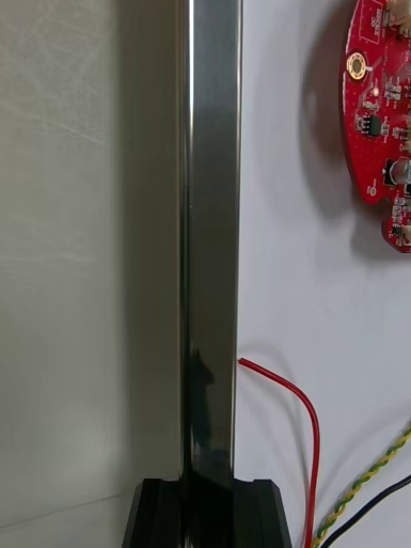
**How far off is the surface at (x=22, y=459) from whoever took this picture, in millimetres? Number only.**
108

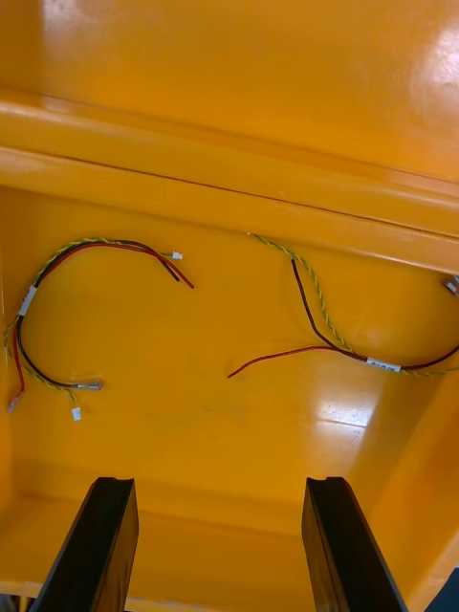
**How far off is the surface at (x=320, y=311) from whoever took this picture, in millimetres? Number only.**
239

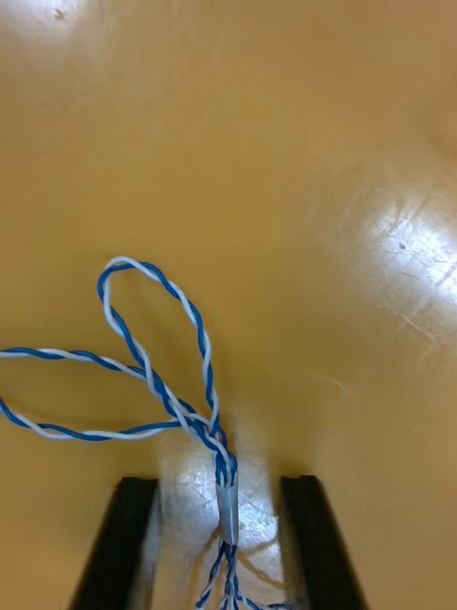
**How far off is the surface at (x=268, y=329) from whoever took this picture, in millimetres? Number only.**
85

